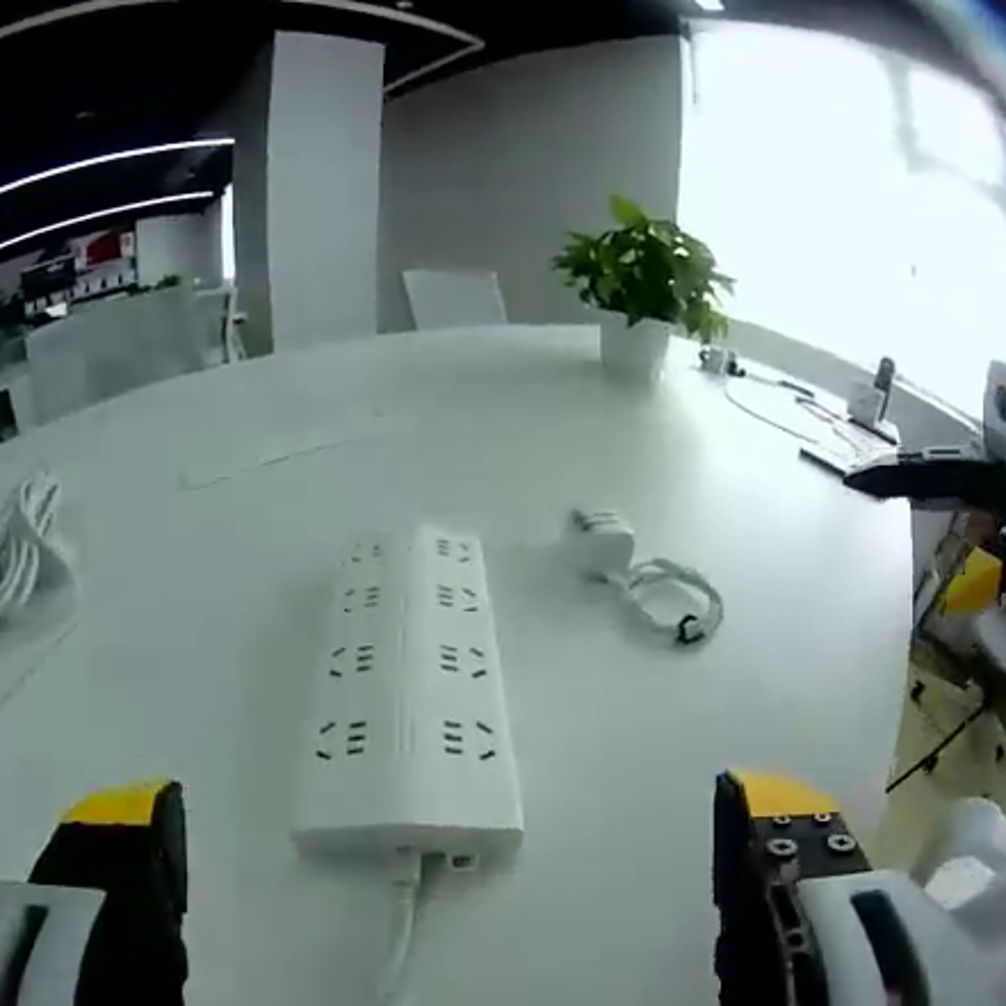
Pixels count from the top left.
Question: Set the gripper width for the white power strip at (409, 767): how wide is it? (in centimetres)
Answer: 8.4 cm

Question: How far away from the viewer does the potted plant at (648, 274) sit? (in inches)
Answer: 26.8 in

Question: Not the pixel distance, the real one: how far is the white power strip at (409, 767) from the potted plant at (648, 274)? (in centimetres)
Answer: 86.0 cm

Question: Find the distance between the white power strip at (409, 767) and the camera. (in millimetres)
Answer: 173 mm

